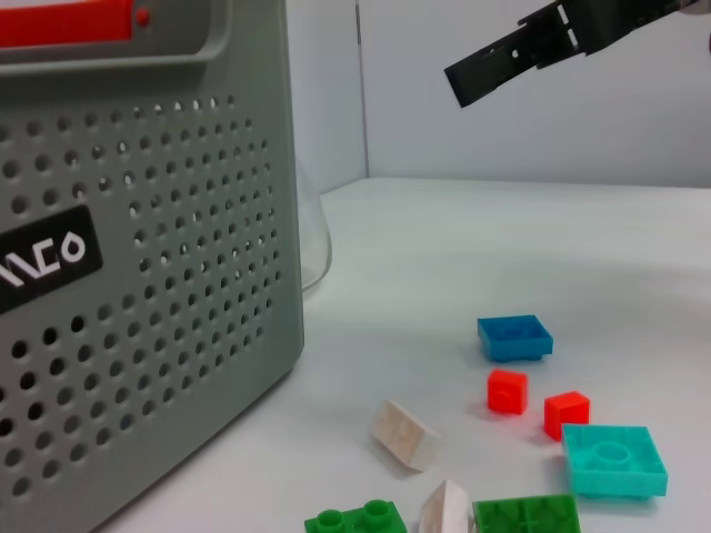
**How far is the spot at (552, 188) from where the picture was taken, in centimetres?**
73.8 centimetres.

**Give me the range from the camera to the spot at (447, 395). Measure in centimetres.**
32.1 centimetres.

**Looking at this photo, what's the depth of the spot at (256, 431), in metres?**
0.302 metres.

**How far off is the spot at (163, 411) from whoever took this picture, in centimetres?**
25.3 centimetres.

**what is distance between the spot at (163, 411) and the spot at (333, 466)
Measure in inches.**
2.8 inches.

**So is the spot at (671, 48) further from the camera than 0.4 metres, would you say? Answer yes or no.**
Yes.

